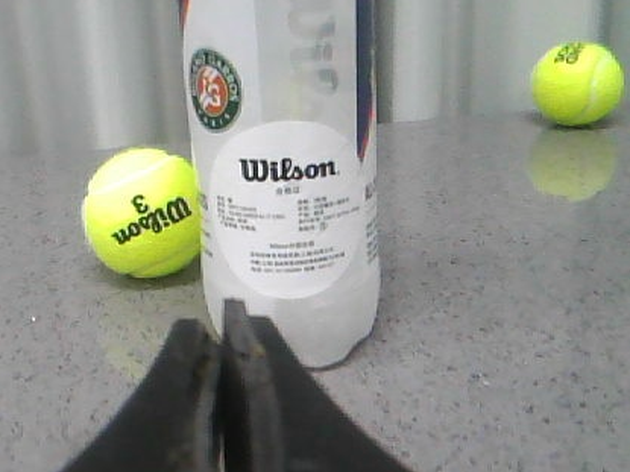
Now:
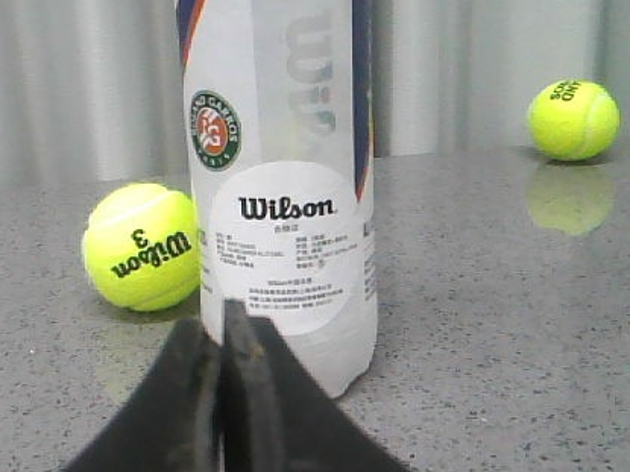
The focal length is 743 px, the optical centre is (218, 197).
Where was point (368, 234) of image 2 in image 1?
[370, 196]
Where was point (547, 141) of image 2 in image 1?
[550, 105]
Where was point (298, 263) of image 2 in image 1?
[300, 226]
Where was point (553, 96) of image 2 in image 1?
[557, 59]
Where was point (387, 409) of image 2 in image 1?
[389, 372]
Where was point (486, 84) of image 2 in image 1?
[489, 48]
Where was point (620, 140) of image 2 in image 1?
[624, 104]
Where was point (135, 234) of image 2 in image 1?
[136, 200]
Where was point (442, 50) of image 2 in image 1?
[445, 14]
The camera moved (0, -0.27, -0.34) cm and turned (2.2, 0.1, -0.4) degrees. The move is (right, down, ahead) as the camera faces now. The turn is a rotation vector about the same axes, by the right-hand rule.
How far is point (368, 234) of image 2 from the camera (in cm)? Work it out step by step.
Match in image 1: (370, 196)
Lens distortion: small
With the camera's turn undone = (370, 196) rotated by (-2.2, -0.1, 0.4) degrees = (369, 226)
Parallax in y = 226 - 234 = -8 px, too small to triangulate
Depth: about 29.2 cm
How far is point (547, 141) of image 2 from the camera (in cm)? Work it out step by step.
Match in image 1: (550, 105)
Lens distortion: small
With the camera's turn undone = (550, 105) rotated by (-2.2, -0.1, 0.4) degrees = (548, 136)
Parallax in y = 136 - 141 = -5 px, too small to triangulate
Depth: about 59.8 cm
